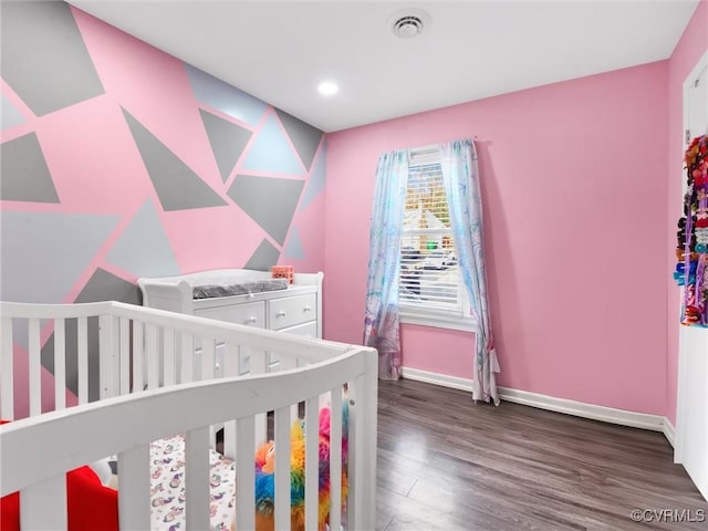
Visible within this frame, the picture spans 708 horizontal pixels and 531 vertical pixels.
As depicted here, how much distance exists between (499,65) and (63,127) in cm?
244

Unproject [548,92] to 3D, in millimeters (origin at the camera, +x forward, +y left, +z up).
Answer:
(2404, -1351, 1205)

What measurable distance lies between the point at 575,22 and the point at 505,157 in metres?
0.90

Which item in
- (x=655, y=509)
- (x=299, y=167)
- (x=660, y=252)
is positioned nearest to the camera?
(x=655, y=509)

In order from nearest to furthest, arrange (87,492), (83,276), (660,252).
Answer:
(87,492), (83,276), (660,252)

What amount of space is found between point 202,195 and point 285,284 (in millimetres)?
801

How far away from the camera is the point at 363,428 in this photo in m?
0.86

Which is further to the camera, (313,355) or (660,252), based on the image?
(660,252)

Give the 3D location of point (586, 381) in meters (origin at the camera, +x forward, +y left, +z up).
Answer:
(2.30, -1.55, -0.77)

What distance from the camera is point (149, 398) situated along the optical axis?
1.63ft

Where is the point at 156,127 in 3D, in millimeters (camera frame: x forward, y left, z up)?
(2018, 1153, 804)

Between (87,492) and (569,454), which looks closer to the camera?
(87,492)

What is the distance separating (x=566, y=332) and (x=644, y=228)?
2.61ft

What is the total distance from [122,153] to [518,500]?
257cm

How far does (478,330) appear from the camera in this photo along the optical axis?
256cm

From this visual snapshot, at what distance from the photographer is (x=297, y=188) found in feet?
9.98

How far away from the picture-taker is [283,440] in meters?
0.67

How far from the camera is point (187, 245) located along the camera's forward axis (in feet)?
7.20

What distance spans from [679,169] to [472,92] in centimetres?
134

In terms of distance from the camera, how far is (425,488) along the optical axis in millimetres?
1581

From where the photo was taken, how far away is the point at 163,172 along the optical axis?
205 cm

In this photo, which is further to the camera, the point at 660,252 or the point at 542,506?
the point at 660,252

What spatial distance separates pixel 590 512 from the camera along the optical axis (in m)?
1.42
